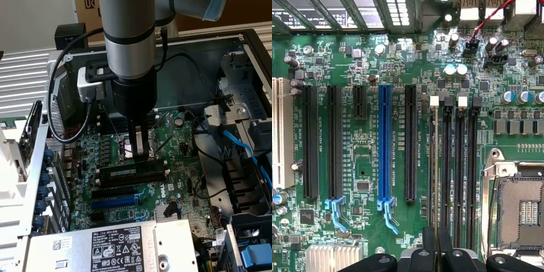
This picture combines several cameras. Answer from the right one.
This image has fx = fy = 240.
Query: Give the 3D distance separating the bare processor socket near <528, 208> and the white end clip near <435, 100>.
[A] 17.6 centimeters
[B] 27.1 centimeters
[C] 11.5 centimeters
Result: [C]
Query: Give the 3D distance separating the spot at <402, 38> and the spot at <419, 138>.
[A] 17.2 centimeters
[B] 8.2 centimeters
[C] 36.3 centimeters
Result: [B]
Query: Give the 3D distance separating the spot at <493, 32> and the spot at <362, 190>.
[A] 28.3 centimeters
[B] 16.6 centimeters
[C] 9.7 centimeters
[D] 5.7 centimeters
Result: [B]
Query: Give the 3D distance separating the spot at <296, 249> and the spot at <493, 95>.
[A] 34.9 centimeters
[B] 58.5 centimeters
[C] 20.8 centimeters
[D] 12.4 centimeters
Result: [C]
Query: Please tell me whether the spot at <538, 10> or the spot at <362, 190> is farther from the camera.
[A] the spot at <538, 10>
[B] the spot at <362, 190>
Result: [B]
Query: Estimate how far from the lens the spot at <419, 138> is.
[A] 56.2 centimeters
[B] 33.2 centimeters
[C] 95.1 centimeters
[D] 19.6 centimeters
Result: [D]
